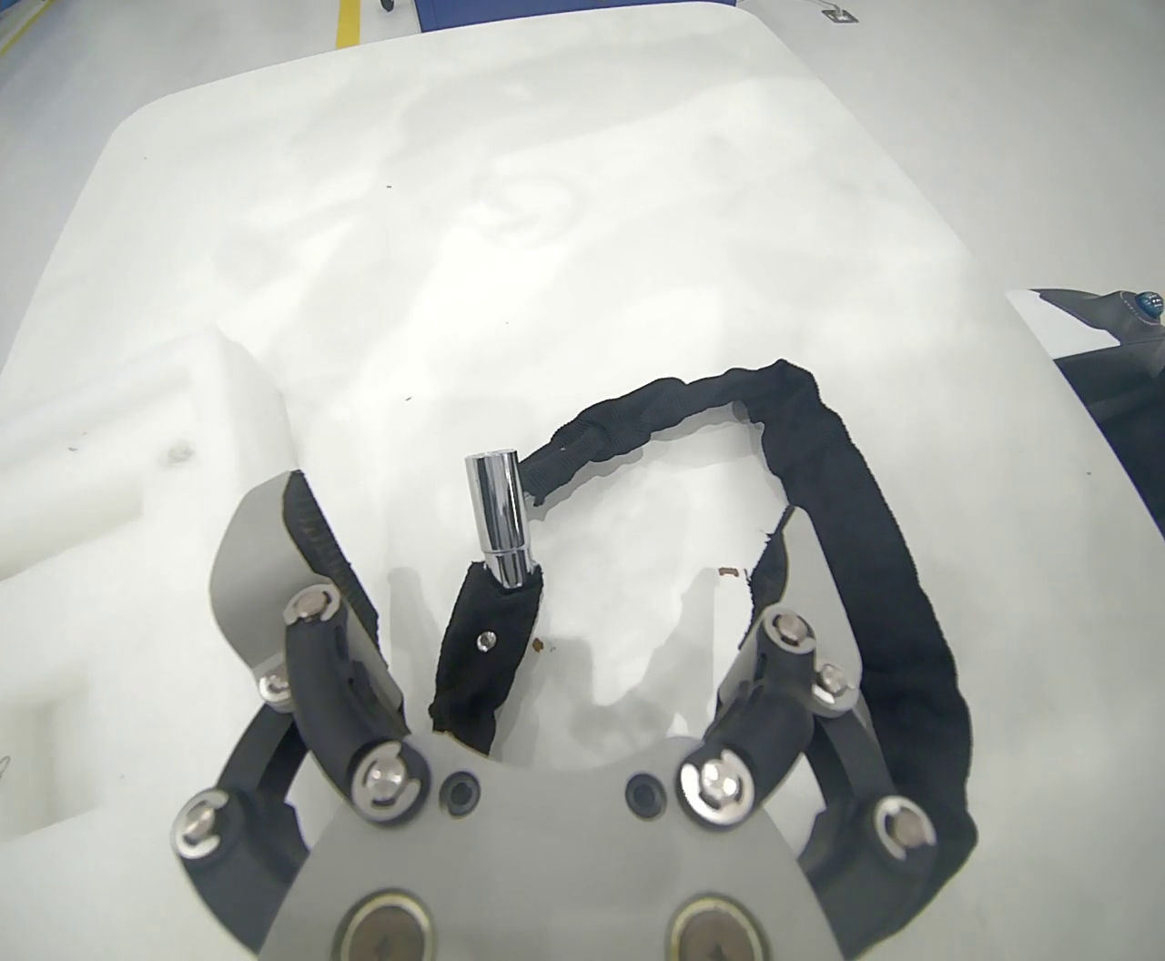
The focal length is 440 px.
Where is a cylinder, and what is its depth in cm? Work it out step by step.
Position in the image: (495, 485)
Edges: (490, 451), (513, 589)
Size in the image = √((513 − 490)² + (589 − 451)²) = 140 px
True size ≈ 4.9 cm
Depth = focal length × true size ÷ size in the image = 440 × 4.9 ÷ 140 = 15.4 cm
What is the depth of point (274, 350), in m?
0.235
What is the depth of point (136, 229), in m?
0.285
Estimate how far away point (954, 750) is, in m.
0.124
